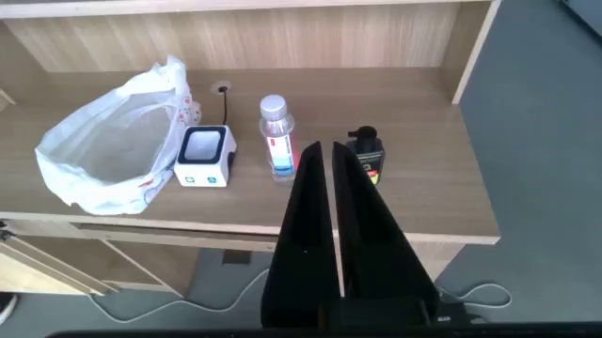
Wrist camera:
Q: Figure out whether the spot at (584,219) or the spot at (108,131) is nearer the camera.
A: spot at (108,131)
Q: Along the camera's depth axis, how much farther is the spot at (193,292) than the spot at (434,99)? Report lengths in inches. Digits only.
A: 16.7
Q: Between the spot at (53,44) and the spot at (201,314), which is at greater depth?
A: spot at (201,314)
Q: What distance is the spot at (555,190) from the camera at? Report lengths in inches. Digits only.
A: 54.3
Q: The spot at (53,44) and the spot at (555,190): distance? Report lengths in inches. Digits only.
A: 76.3
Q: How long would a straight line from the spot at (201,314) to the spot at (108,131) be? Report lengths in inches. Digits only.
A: 28.7
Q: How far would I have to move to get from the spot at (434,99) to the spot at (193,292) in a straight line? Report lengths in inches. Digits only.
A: 39.7
